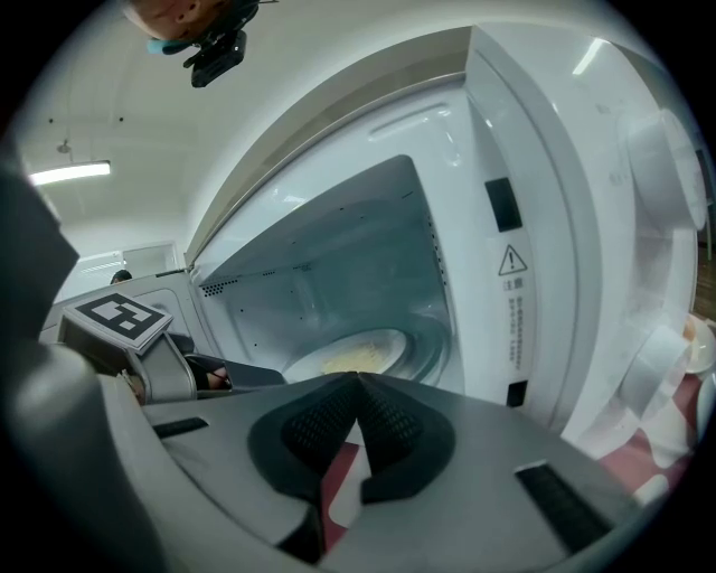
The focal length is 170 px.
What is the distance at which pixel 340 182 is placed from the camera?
7.7 centimetres

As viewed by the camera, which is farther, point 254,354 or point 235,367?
point 254,354

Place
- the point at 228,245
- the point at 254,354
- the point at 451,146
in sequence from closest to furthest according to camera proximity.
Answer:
1. the point at 451,146
2. the point at 228,245
3. the point at 254,354

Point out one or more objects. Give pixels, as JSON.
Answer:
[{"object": "pale plate", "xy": [352, 356]}]

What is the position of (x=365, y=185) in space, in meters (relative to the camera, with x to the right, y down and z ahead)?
(0.003, -0.052, 0.083)

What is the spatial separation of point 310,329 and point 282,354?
0.303ft

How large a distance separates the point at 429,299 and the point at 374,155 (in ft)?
0.95

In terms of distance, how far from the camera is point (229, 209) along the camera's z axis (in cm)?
10.7

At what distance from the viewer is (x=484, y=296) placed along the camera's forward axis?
63mm

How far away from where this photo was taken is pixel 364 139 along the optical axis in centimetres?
6.7

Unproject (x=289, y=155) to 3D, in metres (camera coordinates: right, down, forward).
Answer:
(-0.040, -0.073, 0.079)

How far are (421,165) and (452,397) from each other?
0.345 feet

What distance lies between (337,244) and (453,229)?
11.22 inches

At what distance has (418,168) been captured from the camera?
0.06 m

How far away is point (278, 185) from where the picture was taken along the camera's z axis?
0.09m

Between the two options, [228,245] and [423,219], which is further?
[423,219]

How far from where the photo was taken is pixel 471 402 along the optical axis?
5.8cm

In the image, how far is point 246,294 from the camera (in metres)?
0.25
